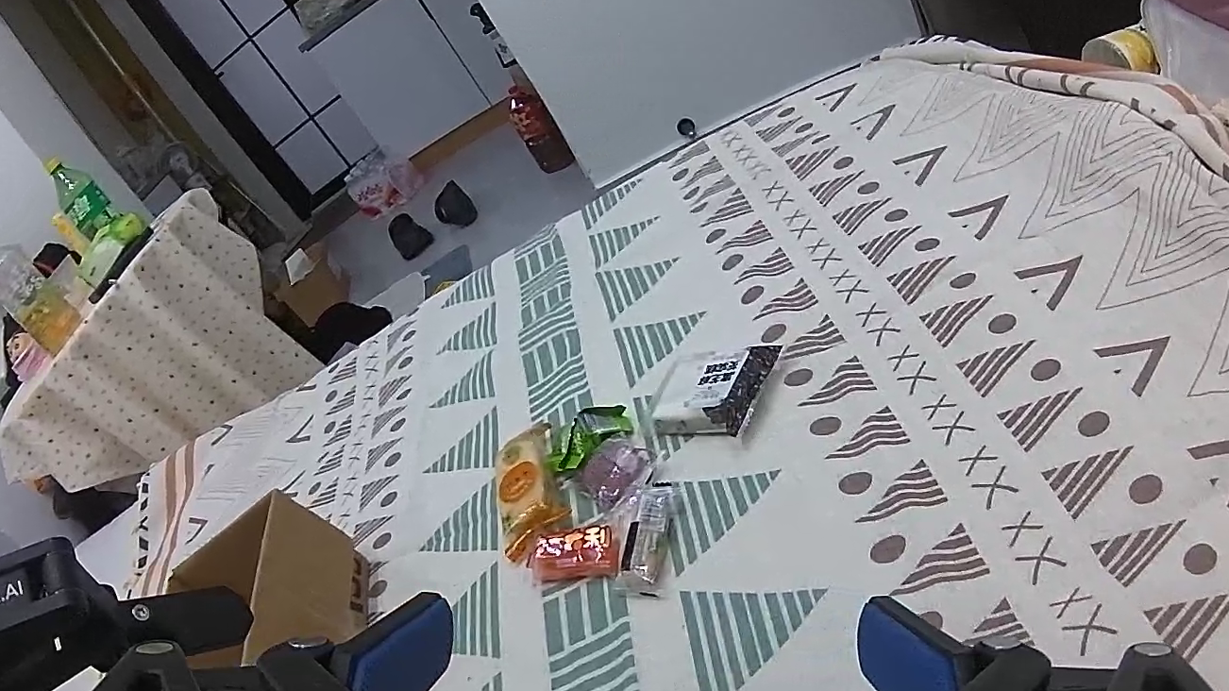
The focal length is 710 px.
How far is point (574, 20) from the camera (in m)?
1.34
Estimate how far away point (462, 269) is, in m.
1.83
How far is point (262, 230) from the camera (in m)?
2.96
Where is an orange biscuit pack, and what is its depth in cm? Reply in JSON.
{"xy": [530, 502], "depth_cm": 43.0}
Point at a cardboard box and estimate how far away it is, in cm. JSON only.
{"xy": [299, 575], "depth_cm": 40.3}
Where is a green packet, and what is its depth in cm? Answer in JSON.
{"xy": [593, 426], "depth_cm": 44.9}
